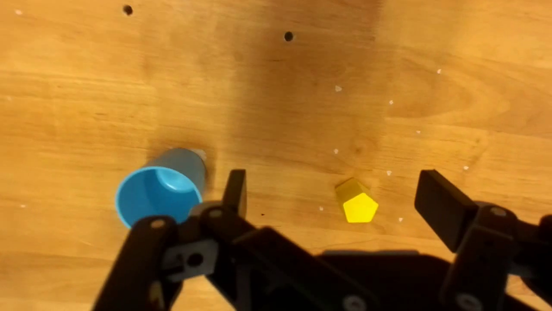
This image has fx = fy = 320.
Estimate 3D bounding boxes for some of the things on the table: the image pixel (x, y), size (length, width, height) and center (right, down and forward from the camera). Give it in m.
yellow pentagonal block: [358, 206], [0.039, 0.036, 0.042], [0.093, 0.053, 0.374] m

